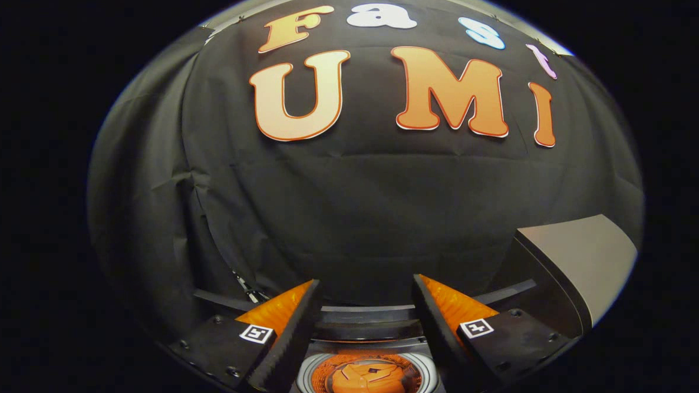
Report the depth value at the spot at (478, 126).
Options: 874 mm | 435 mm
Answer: 435 mm
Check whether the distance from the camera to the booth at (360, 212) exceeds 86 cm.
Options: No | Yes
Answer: No
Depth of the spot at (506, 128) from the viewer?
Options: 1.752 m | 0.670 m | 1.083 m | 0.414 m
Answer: 0.414 m
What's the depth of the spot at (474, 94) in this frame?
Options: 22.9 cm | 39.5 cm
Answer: 39.5 cm
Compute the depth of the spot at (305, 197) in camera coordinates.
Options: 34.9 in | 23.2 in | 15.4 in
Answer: 23.2 in
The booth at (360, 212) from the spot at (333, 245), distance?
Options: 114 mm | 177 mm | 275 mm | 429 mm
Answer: 177 mm
